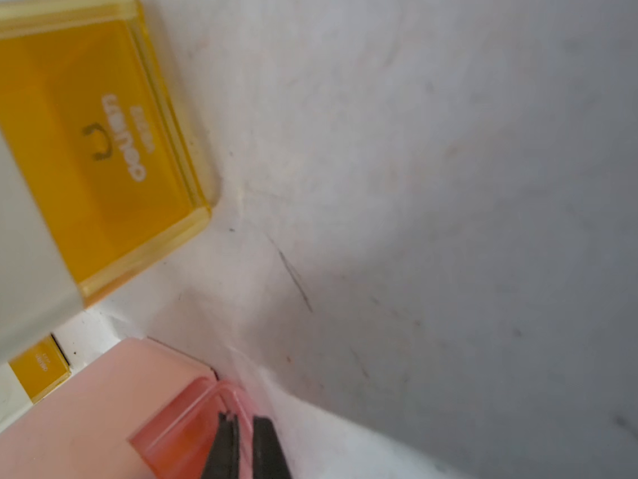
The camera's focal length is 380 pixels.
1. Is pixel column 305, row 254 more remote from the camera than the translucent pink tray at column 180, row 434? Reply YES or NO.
NO
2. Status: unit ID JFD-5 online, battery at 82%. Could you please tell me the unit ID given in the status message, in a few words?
JFD-5
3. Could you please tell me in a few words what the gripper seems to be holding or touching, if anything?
Seemingly the translucent pink container
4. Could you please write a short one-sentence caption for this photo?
Yellow and pink translucent containers sit on a pale, marked surface near a dark gripper.
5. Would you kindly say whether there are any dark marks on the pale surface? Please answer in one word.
Yes
